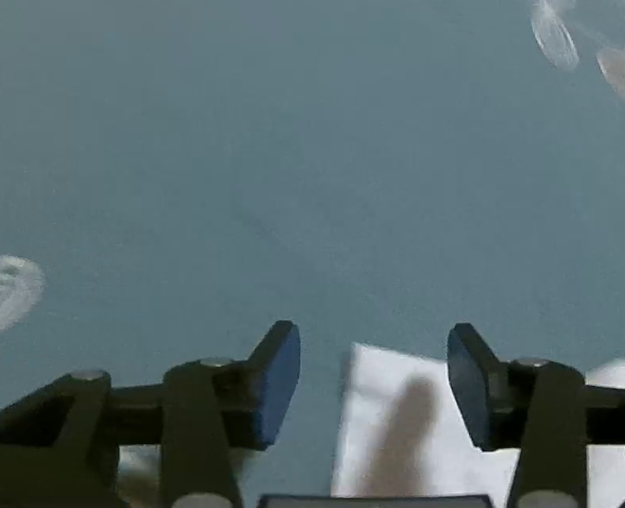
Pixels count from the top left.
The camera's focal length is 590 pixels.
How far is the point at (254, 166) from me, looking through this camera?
About 22.9 cm.
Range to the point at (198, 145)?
About 23.0 cm.
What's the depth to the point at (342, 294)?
About 20.1 cm.
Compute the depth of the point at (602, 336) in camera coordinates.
About 20.8 cm.
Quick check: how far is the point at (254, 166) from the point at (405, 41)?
About 13.3 cm.
